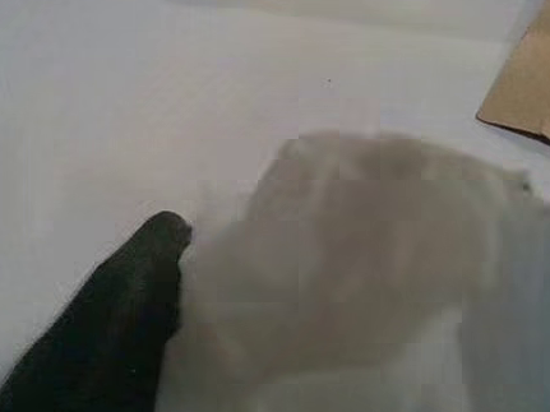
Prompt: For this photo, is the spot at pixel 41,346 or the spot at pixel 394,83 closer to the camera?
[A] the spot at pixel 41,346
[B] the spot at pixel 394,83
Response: [A]

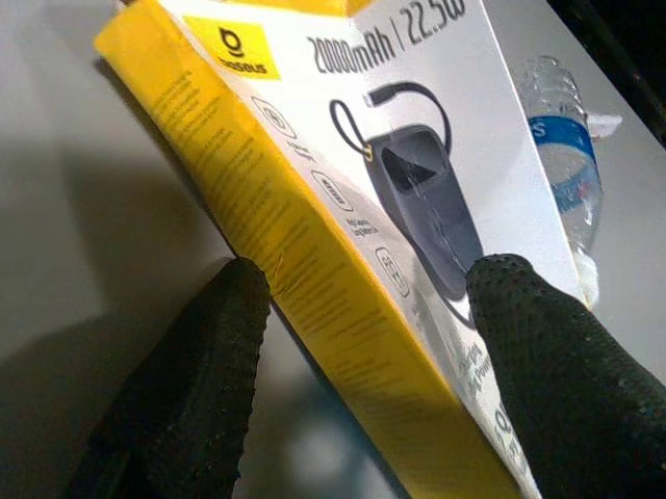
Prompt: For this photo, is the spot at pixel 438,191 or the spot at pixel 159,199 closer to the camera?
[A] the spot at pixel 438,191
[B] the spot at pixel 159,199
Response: [B]

